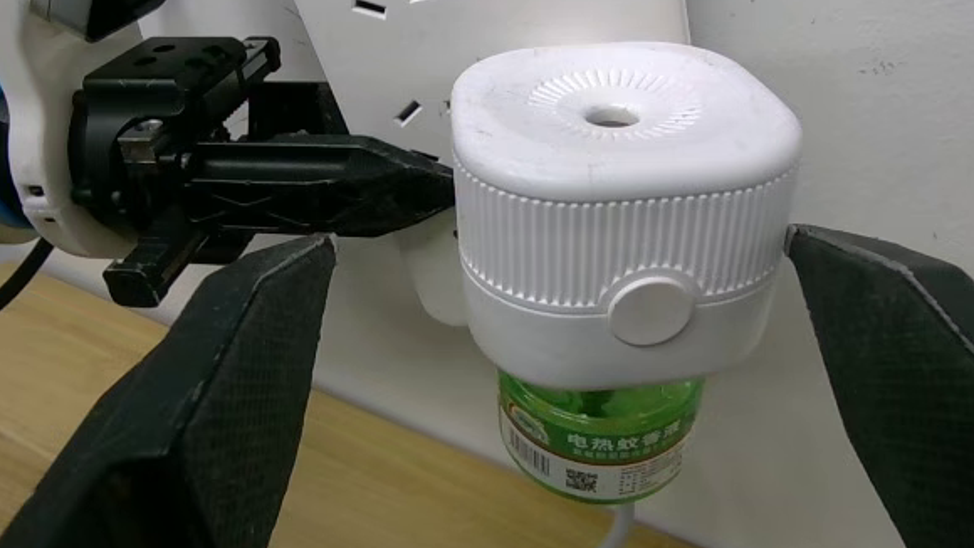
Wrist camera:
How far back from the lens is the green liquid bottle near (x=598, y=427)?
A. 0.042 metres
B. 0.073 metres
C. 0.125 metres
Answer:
C. 0.125 metres
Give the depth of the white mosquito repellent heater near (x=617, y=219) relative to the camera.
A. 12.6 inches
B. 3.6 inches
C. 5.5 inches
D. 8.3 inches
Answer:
B. 3.6 inches
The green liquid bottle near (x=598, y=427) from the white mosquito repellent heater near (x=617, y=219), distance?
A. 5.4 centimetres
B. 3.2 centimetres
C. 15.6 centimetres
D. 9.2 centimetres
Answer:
A. 5.4 centimetres
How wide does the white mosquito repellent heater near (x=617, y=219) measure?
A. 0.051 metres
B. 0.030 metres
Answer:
A. 0.051 metres
